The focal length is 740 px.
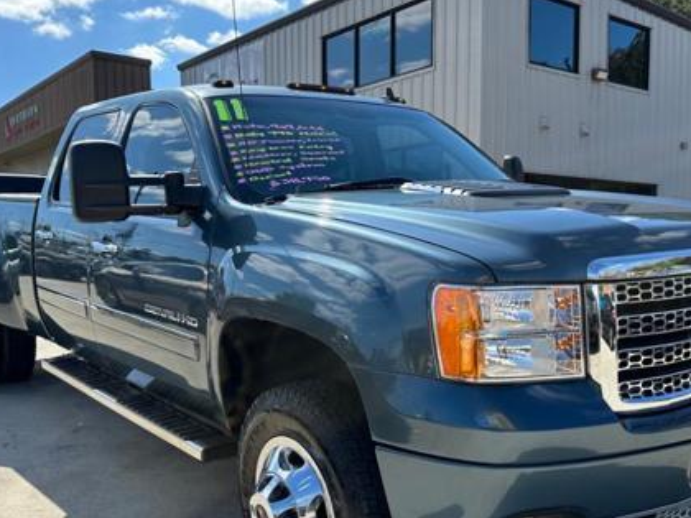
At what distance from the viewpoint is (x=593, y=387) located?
6.21 feet

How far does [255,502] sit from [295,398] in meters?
0.46

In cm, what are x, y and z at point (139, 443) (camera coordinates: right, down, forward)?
(-126, 112, 448)

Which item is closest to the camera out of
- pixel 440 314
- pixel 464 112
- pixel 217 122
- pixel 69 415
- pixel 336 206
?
pixel 440 314

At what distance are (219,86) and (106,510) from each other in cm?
207

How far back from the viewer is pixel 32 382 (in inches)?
243

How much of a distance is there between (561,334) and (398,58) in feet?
40.6

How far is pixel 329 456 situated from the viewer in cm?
218

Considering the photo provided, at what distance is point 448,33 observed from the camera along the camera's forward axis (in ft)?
41.3

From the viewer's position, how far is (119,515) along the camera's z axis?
11.2ft

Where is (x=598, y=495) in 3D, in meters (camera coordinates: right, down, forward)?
(0.66, 0.62, 1.86)

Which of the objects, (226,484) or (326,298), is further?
(226,484)

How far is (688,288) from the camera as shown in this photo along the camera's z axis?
210 centimetres

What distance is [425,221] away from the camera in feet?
7.22

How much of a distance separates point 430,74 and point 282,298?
11267 mm

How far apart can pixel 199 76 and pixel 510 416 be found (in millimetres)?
18487

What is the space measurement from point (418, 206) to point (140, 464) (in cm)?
254

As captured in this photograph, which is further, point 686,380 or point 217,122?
point 217,122

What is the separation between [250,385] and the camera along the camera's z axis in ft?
9.36

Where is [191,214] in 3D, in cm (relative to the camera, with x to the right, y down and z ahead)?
(-60, -17, 295)

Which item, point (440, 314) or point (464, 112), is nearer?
point (440, 314)

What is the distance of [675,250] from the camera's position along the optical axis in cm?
208

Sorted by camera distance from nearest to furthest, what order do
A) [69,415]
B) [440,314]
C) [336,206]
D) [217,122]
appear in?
[440,314], [336,206], [217,122], [69,415]
